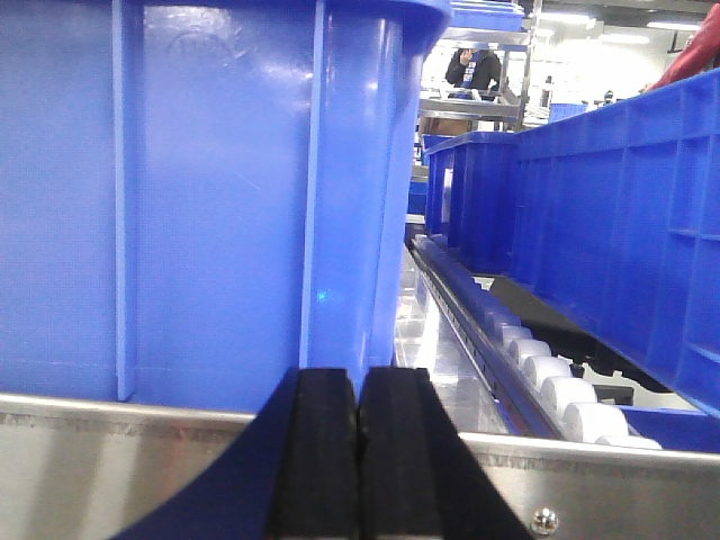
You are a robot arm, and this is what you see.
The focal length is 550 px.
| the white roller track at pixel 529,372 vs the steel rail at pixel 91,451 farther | the white roller track |
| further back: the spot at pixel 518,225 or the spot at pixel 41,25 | the spot at pixel 518,225 |
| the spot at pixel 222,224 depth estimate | 20.7 cm |
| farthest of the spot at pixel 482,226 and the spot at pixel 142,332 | the spot at pixel 482,226 |
